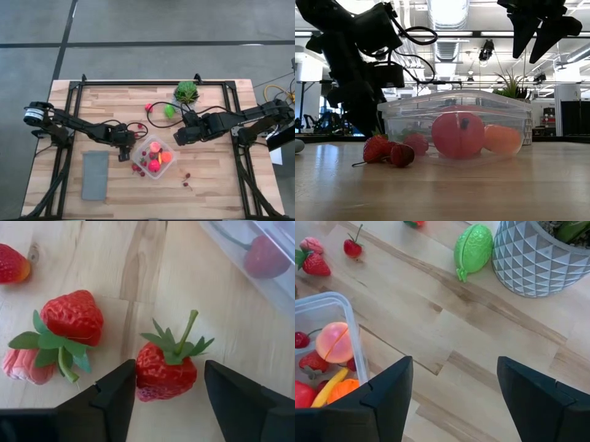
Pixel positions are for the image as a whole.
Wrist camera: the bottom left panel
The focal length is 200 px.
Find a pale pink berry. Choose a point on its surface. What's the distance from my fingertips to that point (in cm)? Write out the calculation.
Where the fingertips would meet: at (171, 368), depth ≈ 11.0 cm
Pale pink berry: at (22, 365), depth ≈ 9.9 cm
Forward = object depth − fingertip depth = 9.9 − 11.0 = -1.1 cm
Right of the fingertips ≈ -7.6 cm
Down from the fingertips ≈ -0.3 cm
Distance = √(forward² + right² + down²) = √((-1.1)² + (-7.6)² + (-0.3)²) = 7.7 cm
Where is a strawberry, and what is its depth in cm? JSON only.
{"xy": [166, 368], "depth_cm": 9.6}
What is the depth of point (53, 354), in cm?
10.0
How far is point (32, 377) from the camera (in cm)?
10.1
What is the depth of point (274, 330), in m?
0.12
